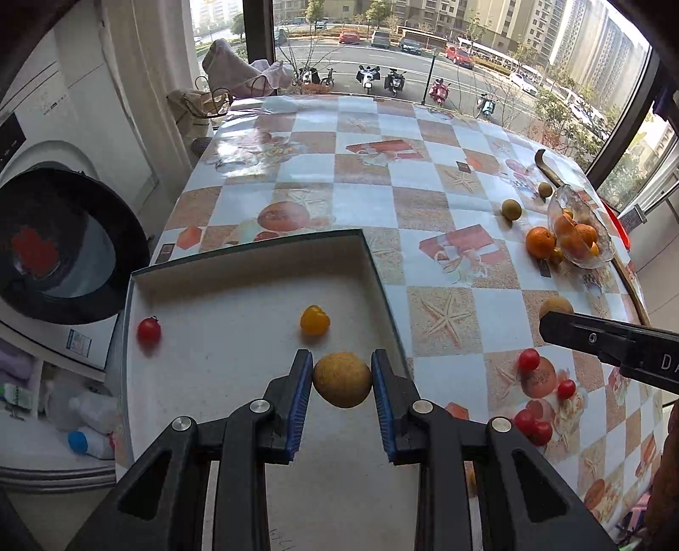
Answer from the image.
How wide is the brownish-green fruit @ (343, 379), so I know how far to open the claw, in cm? 2.7
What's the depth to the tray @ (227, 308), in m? 0.202
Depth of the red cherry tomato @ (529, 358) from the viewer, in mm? 181
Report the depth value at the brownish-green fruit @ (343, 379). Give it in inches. 4.2
